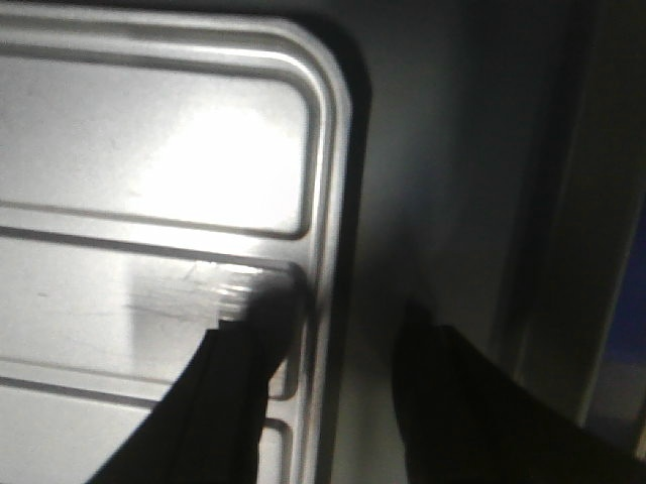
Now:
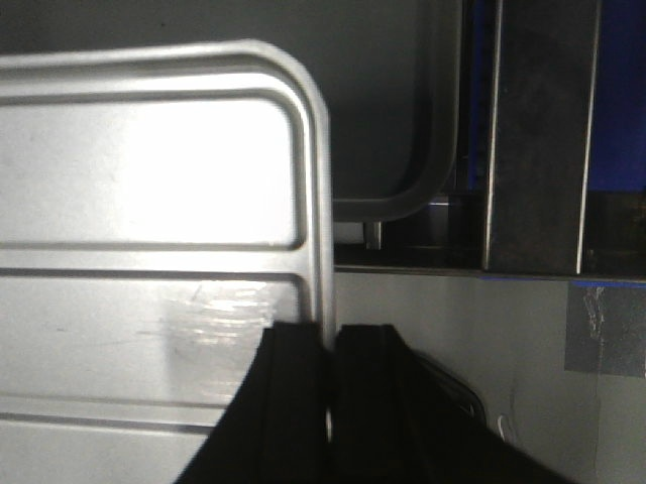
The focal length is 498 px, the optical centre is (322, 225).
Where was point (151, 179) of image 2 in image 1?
[269, 162]
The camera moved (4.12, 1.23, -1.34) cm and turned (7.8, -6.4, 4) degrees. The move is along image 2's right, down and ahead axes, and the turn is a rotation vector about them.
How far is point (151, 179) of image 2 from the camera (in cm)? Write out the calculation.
In image 1: (269, 162)
Lens distortion: small
Without the rotation = (269, 162) rotated by (-7.8, 6.4, -4) degrees = (323, 232)
Disparity in x = 323 − 151 = 172 px
Pixels from centre = 323 − 322 = 1 px
Depth = (focal length × move right − pixels from centre × move ahead) ÷ disparity = (498 × 4.12 − 1 × (-1.34)) ÷ 172 = (2051.76 − (-1.34)) ÷ 172 = 2053.1 ÷ 172 = 11.9 cm
